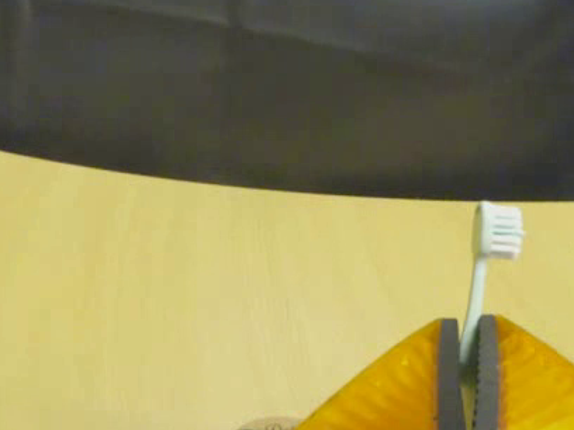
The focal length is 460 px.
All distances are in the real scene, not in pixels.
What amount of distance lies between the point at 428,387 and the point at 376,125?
23.68 inches

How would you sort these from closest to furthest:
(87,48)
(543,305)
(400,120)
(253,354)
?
(253,354) → (543,305) → (87,48) → (400,120)

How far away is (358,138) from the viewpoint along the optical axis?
669 mm

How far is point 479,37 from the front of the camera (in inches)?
21.49

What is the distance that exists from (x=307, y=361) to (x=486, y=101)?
498mm

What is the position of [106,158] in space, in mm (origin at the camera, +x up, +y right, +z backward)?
(78, -286, -657)

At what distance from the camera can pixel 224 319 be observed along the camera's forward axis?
1.364 feet

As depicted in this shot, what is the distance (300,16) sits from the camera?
55.7 cm

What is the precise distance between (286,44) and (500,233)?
0.517 m

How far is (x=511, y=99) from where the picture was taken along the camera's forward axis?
1.964ft

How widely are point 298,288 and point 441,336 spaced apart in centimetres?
34.5

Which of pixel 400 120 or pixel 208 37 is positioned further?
pixel 400 120

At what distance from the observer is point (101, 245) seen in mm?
459

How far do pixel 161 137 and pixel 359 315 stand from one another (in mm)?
404

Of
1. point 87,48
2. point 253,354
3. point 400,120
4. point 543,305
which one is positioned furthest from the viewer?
point 400,120

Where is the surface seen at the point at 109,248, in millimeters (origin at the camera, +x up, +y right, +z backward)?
(-49, -195, -458)

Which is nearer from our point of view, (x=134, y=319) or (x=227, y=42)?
(x=134, y=319)

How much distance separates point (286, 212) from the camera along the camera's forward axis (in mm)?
560

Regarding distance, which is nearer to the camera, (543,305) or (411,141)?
(543,305)

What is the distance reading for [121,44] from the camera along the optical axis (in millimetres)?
563

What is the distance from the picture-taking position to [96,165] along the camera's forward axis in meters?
0.662

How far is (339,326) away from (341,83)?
0.385 m

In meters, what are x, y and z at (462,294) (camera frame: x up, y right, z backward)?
(-0.107, 0.187, -0.475)
